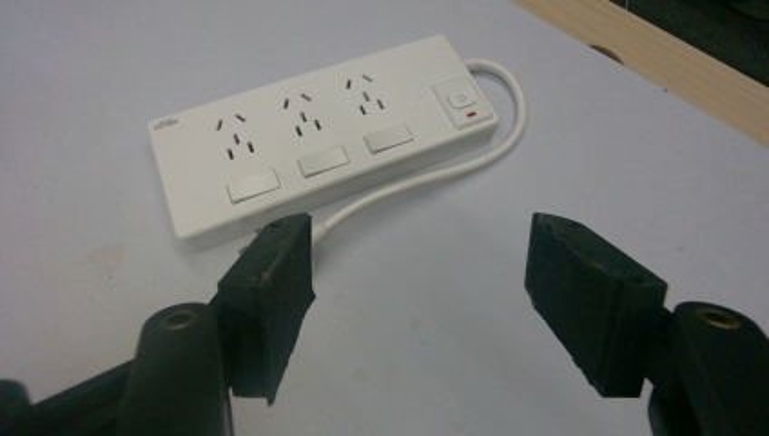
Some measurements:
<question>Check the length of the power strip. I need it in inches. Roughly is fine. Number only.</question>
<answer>8</answer>
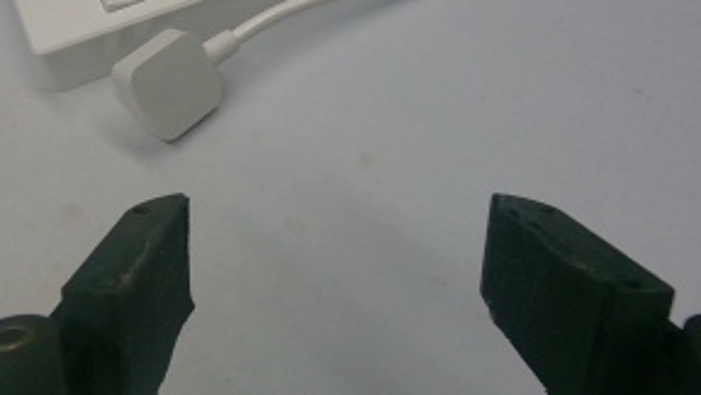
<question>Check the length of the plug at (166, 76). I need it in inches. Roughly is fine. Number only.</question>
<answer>2</answer>
